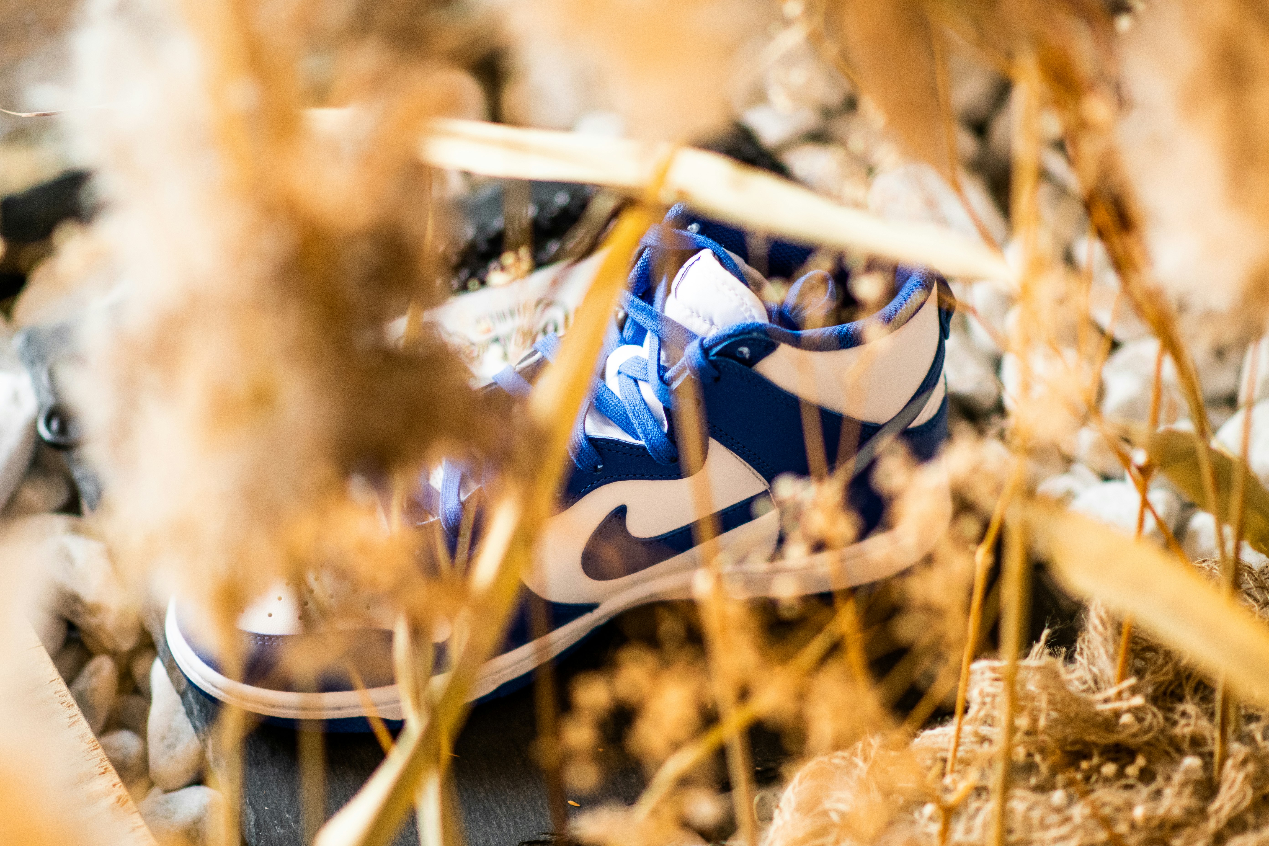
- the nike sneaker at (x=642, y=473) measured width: 10 cm
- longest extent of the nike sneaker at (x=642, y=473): 27 cm
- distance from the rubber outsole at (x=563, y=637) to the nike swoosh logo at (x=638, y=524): 5 cm
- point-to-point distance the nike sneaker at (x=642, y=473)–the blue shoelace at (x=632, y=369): 3 cm
